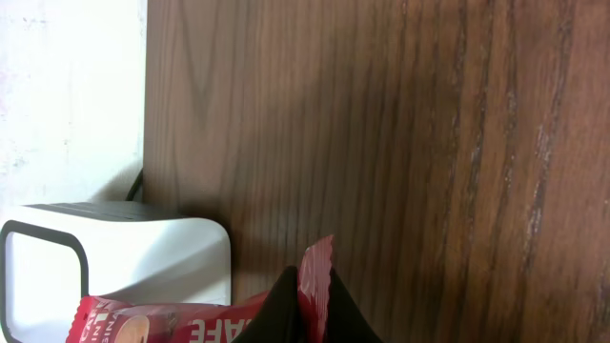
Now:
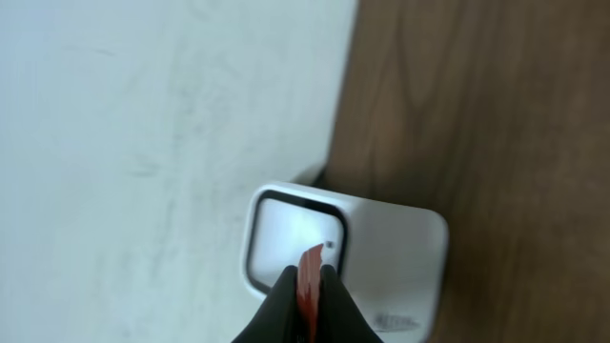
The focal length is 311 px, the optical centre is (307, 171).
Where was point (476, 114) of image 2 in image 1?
[243, 94]
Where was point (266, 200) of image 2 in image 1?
[10, 232]
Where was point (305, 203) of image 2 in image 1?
[44, 234]
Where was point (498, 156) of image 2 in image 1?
[261, 143]
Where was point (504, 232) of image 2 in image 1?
[272, 232]
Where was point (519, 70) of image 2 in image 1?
[270, 37]
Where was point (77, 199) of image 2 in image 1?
out of view
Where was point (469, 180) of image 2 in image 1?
[243, 173]
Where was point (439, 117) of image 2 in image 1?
[217, 100]
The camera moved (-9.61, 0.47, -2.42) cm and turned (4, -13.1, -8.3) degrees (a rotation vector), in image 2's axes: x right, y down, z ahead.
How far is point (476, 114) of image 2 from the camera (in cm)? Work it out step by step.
Match in image 1: (243, 94)
Lens distortion: small
Without the rotation = (243, 94) rotated by (-4, 13.1, 8.3) degrees = (325, 115)
Shift in x = 325 − 476 = -151 px
Pixels from centre = 325 − 307 = 18 px
Depth = (focal length × move right − pixels from centre × move ahead) ÷ shift = (311 × (-9.61) − 18 × (-2.42)) ÷ (-151) = (-2988.71 − (-43.56)) ÷ (-151) = -2945.15 ÷ (-151) = 19.5 cm
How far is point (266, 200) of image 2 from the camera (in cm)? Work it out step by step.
Match in image 1: (10, 232)
Lens distortion: small
Without the rotation = (10, 232) rotated by (-4, 13.1, 8.3) degrees = (115, 210)
Shift in x = 115 − 266 = -151 px
Pixels from centre = 115 − 307 = -192 px
Depth = (focal length × move right − pixels from centre × move ahead) ÷ shift = (311 × (-9.61) − (-192) × (-2.42)) ÷ (-151) = (-2988.71 − 464.64) ÷ (-151) = -3453.35 ÷ (-151) = 22.9 cm
